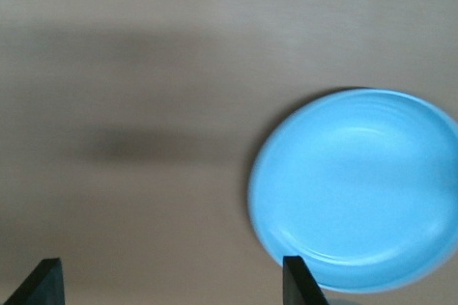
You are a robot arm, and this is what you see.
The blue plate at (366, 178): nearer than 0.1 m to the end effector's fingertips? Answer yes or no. no
